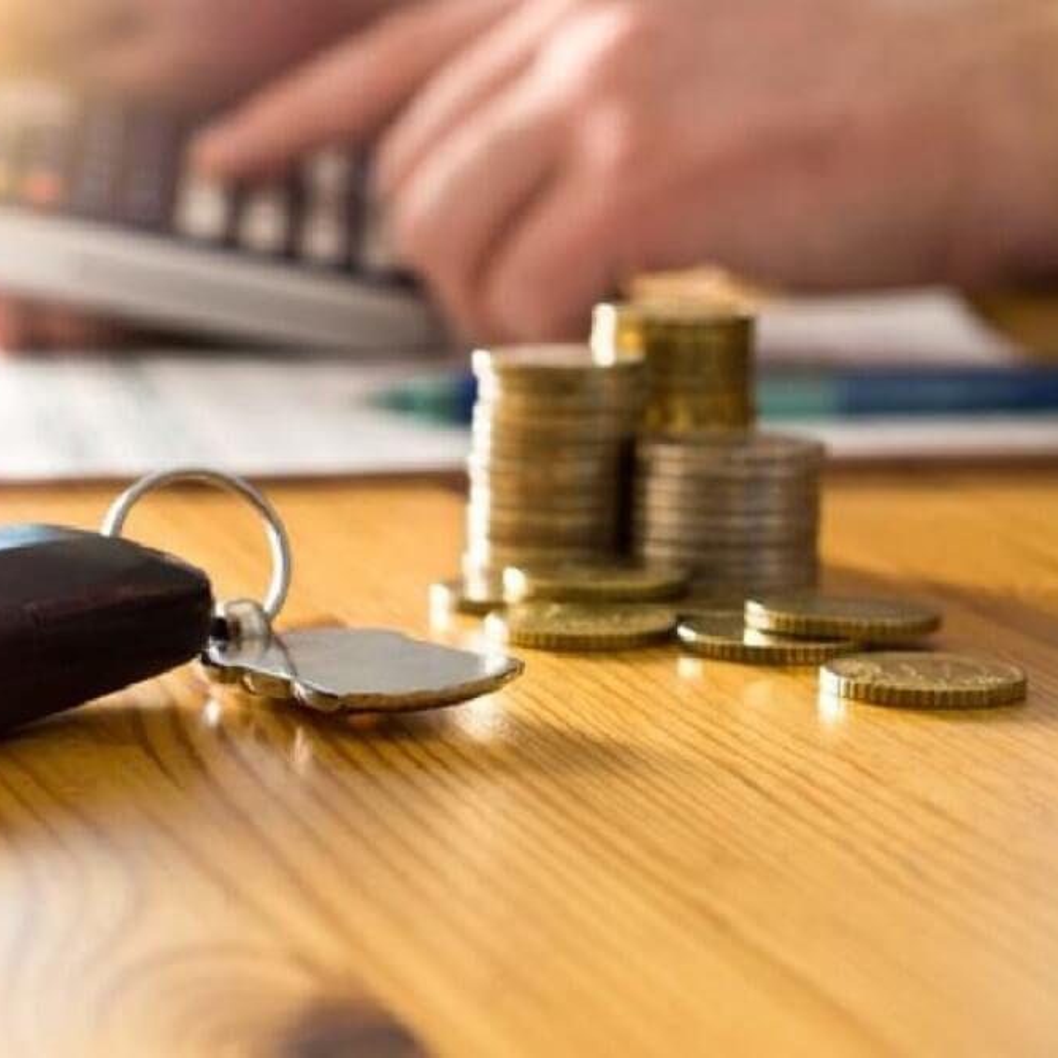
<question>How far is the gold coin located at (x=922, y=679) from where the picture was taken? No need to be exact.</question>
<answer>48 cm.</answer>
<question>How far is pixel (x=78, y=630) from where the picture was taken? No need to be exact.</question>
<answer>46 cm.</answer>
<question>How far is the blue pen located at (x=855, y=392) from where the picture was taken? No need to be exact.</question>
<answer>75 cm.</answer>
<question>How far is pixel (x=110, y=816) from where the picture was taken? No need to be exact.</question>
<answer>43 cm.</answer>
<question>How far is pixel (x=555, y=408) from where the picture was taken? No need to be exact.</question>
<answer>55 cm.</answer>
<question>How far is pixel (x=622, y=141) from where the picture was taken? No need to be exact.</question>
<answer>80 cm.</answer>
